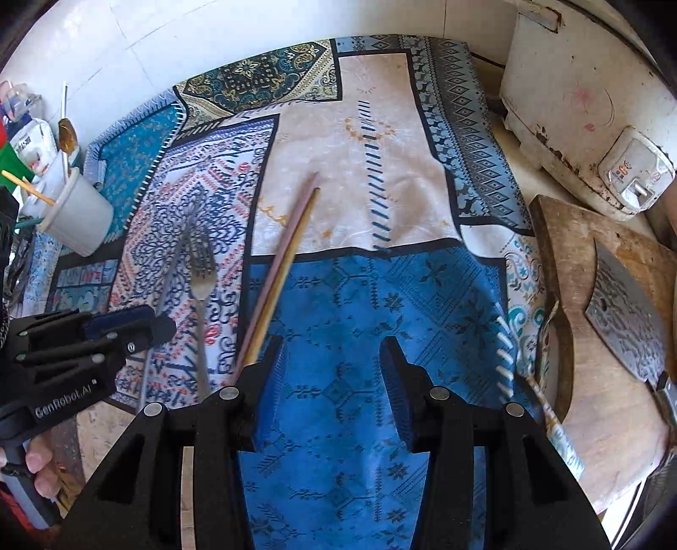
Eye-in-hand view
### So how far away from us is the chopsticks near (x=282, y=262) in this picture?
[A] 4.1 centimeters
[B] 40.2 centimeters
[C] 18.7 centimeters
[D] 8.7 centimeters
C

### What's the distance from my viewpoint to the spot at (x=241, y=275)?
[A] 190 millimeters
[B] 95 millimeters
A

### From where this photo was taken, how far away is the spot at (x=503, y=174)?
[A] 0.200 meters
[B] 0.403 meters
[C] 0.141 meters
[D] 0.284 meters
A

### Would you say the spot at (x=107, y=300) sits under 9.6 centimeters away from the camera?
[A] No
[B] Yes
A

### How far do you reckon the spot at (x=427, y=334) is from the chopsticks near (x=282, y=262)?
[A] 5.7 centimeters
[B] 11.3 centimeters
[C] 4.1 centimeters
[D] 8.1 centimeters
B

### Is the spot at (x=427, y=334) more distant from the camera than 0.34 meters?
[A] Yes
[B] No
B

